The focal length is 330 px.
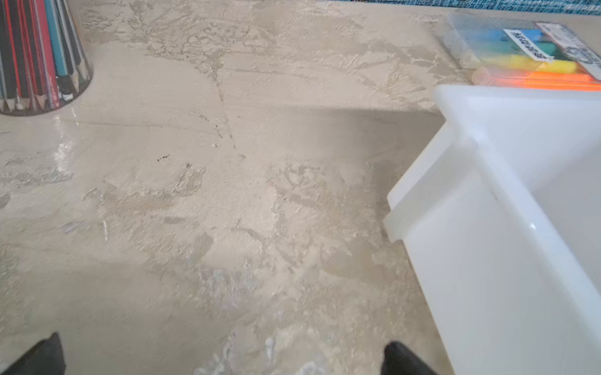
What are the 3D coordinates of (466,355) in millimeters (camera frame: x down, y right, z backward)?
(69, 70, -170)

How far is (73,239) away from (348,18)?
0.334 metres

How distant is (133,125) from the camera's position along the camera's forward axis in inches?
8.46

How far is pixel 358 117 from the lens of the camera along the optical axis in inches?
10.91

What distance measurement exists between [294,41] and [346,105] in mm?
90

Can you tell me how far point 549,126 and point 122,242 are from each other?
233 mm

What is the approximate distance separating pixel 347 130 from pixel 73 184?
0.197 meters

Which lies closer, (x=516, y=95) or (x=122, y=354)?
(x=122, y=354)

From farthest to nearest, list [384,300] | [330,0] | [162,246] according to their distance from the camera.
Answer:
[330,0]
[384,300]
[162,246]

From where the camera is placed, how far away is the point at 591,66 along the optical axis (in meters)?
0.363

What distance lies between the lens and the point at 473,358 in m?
0.166

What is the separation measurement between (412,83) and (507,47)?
104 mm

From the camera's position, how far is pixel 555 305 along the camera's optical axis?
5.09 inches

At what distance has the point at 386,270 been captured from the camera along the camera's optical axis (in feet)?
0.670

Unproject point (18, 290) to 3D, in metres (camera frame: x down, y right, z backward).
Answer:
(0.049, -0.140, -0.139)

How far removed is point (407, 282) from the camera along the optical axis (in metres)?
0.203

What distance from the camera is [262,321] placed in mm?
169

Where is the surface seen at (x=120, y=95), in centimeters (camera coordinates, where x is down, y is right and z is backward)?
(-6.6, -13.8, -22.6)

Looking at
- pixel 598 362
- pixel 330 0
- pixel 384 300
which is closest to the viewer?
pixel 598 362

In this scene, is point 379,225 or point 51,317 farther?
point 379,225

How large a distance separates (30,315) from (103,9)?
273 mm

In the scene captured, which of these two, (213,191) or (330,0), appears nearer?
(213,191)

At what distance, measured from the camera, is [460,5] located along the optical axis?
0.480m
